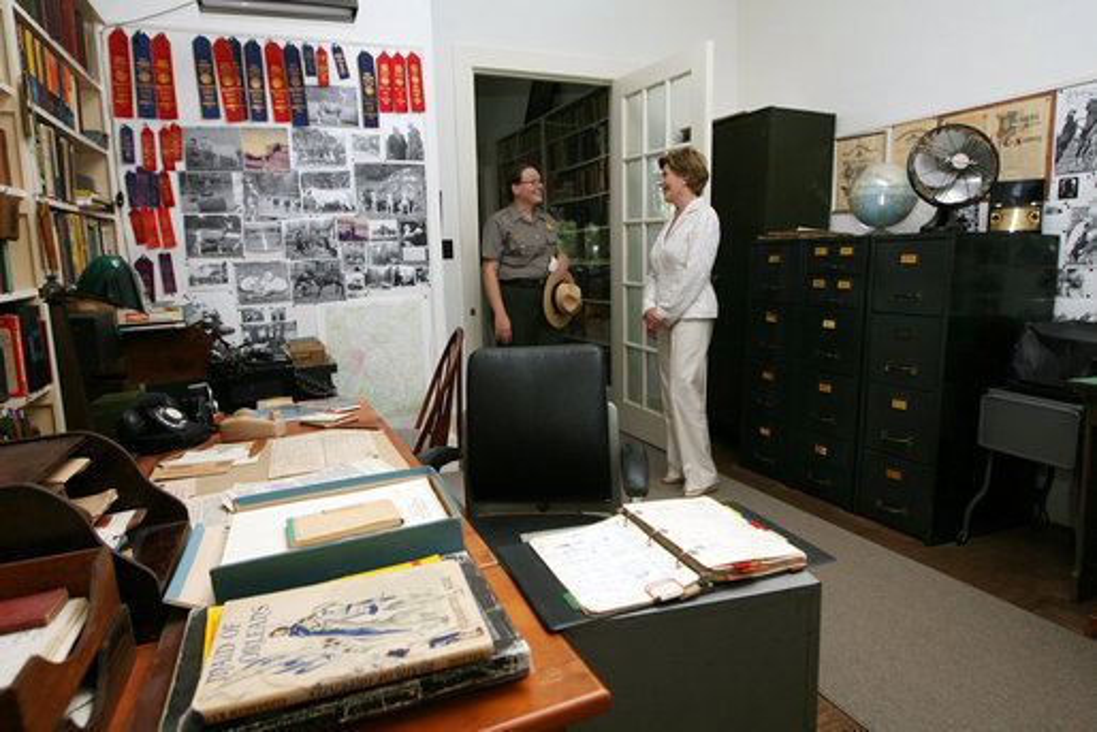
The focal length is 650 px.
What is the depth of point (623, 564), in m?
1.08
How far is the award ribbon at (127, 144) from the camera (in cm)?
281.2
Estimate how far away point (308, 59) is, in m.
3.03
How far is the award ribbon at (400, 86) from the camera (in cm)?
319.3
